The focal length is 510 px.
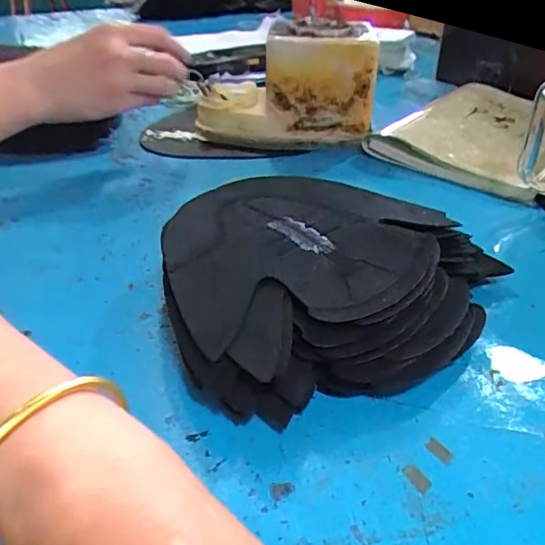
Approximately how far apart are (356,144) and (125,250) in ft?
0.96

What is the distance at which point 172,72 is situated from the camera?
0.55m

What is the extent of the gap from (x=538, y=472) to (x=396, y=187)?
0.33 metres

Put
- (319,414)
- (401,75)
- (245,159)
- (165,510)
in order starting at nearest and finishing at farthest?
1. (165,510)
2. (319,414)
3. (245,159)
4. (401,75)

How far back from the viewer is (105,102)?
49.1 centimetres

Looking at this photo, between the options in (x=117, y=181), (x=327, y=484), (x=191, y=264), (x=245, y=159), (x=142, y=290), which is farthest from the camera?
(x=245, y=159)

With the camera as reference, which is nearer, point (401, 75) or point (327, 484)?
point (327, 484)

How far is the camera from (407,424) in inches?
10.78

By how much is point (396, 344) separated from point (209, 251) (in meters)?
0.12

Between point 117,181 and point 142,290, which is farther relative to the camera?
point 117,181

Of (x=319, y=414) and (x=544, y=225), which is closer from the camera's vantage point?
(x=319, y=414)

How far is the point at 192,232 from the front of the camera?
33.5cm

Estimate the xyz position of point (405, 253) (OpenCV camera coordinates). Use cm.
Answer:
(7.8, -1.1, 29.9)

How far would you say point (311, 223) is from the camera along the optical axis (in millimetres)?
332

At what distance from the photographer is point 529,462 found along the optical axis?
0.25 m

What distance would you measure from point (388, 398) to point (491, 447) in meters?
0.06

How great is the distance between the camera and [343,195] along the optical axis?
1.190 feet

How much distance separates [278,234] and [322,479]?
0.15 metres

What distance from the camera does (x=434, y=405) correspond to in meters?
0.28

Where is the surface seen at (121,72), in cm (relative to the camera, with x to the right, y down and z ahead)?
(-14.1, -18.6, 47.6)

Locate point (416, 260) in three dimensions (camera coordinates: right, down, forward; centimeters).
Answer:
(8.3, -0.7, 29.5)

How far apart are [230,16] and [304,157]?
1238 millimetres

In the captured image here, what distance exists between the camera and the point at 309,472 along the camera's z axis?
0.25m
